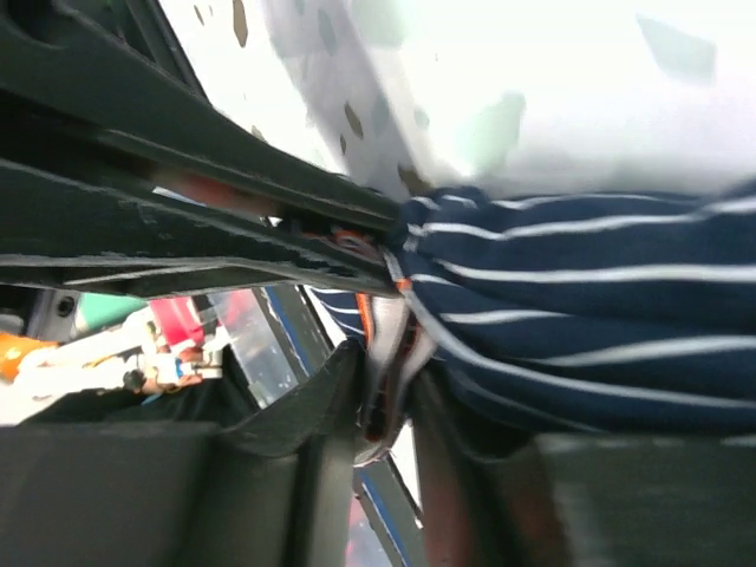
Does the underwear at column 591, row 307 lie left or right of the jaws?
From what I can see, right.
